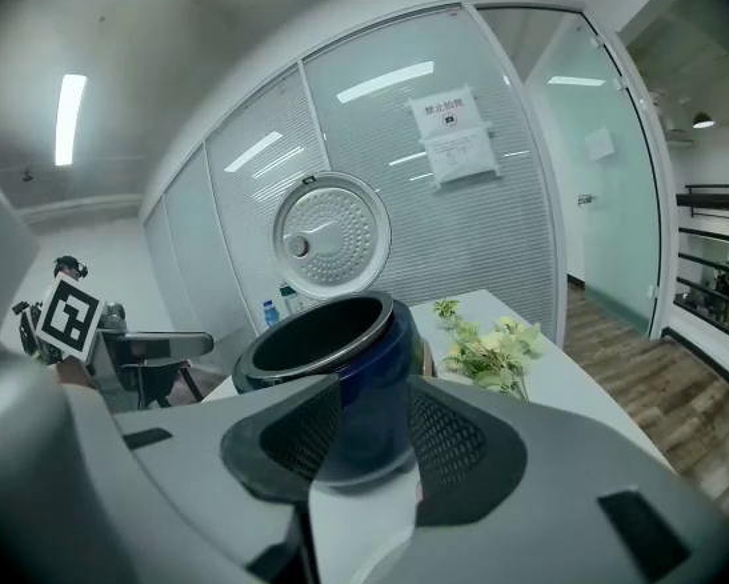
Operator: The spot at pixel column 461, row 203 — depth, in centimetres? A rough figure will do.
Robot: 87 cm.
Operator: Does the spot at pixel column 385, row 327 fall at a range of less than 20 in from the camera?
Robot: Yes.
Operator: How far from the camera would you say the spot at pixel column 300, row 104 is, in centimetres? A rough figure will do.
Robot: 91 cm.
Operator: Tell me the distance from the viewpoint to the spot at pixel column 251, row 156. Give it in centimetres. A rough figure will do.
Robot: 114 cm.
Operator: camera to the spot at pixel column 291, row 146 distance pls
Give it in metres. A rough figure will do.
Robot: 1.02 m.
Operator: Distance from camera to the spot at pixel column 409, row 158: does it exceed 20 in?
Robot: Yes.
